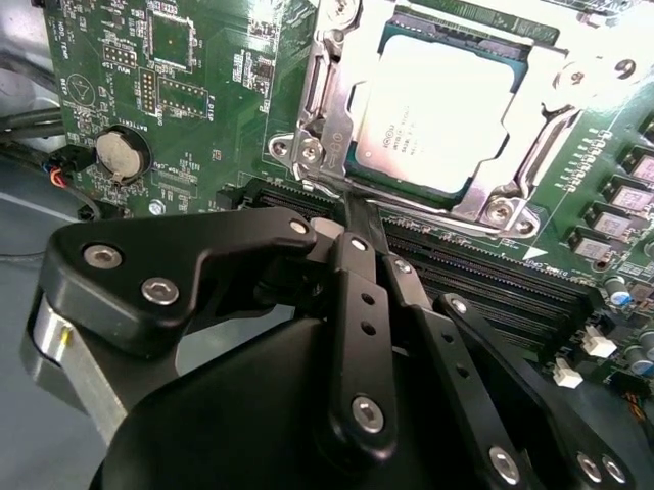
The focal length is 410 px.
width across the cpu ... 4.5cm
camera depth of the cpu ... 12.5cm
the coin battery depth (from camera) ... 16.5cm
